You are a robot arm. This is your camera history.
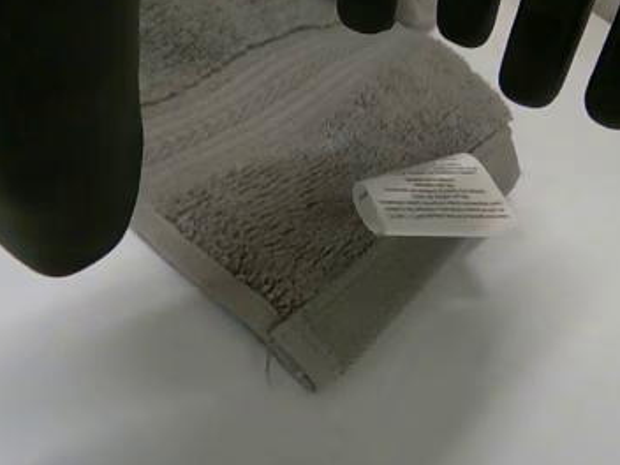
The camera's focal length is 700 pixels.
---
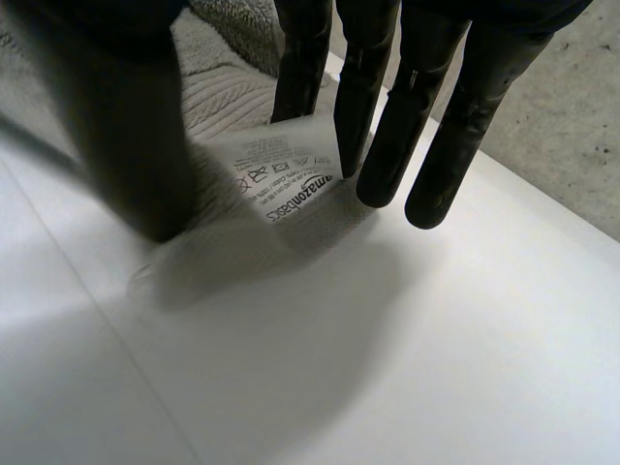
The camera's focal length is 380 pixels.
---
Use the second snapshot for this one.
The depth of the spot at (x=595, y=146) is forty-six centimetres.
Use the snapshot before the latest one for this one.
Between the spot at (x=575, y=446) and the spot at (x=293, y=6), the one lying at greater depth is the spot at (x=293, y=6).
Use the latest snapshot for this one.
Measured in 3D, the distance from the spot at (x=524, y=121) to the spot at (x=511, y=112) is two centimetres.
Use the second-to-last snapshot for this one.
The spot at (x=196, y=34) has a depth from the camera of twenty-four centimetres.
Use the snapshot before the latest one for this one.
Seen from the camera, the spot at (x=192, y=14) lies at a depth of twenty-five centimetres.
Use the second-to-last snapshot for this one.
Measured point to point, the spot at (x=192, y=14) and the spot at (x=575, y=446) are nineteen centimetres apart.
